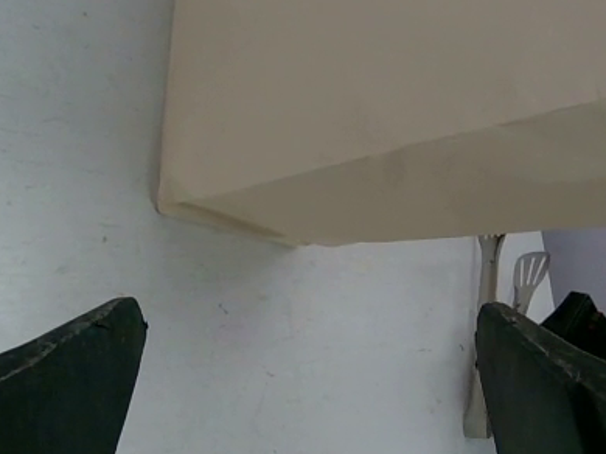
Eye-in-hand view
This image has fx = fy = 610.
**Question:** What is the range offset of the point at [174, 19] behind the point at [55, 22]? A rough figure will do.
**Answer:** 6 cm

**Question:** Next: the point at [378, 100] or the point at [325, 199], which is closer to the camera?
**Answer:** The point at [378, 100]

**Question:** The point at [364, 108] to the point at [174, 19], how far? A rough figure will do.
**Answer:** 19 cm

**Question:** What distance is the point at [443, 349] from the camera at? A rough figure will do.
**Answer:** 59 cm

